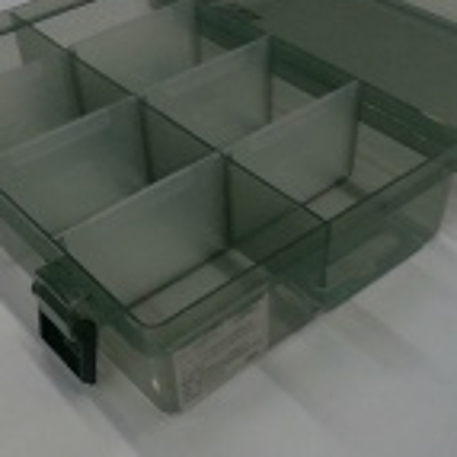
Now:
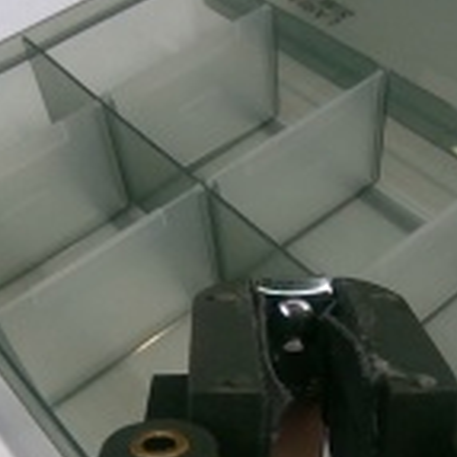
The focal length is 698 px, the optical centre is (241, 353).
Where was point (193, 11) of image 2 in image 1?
[141, 7]
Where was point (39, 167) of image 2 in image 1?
[20, 92]
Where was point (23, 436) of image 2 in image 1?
out of view
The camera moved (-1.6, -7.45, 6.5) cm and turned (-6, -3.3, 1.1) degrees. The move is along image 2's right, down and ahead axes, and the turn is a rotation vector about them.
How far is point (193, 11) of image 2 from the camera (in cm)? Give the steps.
In image 1: (141, 7)
Lens distortion: small
Corrected for the turn = (141, 7) rotated by (6, 3.3, -1.1) degrees = (169, -85)
Parallax in y = -85 − 11 = -96 px
Pixels from centre = -85 − 353 = -438 px
Depth = (focal length × move down − pixels from centre × move ahead) / parallax = (698 × (-7.45) − (-438) × 6.5) / (-96) = (-5200.1 − (-2847)) / (-96) = -2353.1 / (-96) = 24.5 cm
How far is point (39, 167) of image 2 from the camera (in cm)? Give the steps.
In image 1: (20, 92)
Lens distortion: small
Corrected for the turn = (20, 92) rotated by (6, 3.3, -1.1) degrees = (49, 14)
Parallax in y = 14 − 167 = -153 px
Pixels from centre = 14 − 353 = -339 px
Depth = (focal length × move down − pixels from centre × move ahead) / parallax = (698 × (-7.45) − (-339) × 6.5) / (-153) = (-5200.1 − (-2203.5)) / (-153) = -2996.6 / (-153) = 19.6 cm
